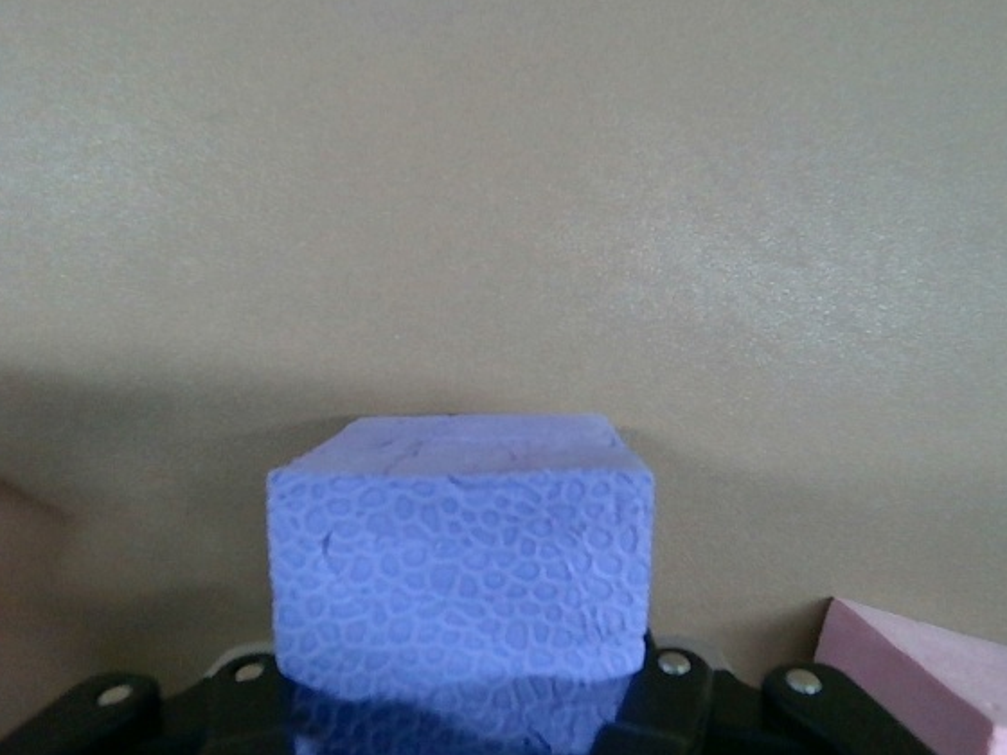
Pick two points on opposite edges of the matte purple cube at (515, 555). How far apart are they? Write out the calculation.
Actual span ≈ 5.9 cm
Edge pixels: (271, 561), (650, 553)
Span in the image = √((650 − 271)² + (561 − 553)²) = 379 px
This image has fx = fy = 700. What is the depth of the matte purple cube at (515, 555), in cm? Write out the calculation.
Depth = focal length × actual span / span in the image = 700 × 5.9 / 379 = 10.9 cm
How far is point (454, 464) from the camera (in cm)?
11.5
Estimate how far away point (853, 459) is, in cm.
18.9
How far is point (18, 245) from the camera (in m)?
0.18
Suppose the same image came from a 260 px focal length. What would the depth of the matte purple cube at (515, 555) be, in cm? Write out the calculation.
Depth = focal length × actual span / span in the image = 260 × 5.9 / 379 = 4.0 cm
